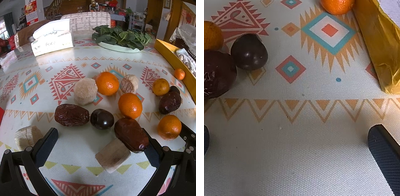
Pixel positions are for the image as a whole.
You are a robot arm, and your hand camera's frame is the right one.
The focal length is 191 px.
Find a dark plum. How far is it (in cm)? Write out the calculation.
Position in the image: (249, 51)
Endpoints: (240, 36), (257, 69)
Size in the image = √((257 − 240)² + (69 − 36)²) = 37 px
True size ≈ 2.7 cm
Depth = focal length × true size / size in the image = 191 × 2.7 / 37 = 13.9 cm
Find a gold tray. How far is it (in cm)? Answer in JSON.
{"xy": [394, 45], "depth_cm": 11.0}
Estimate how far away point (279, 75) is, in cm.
14.1
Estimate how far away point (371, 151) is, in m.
0.102
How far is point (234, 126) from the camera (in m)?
0.117
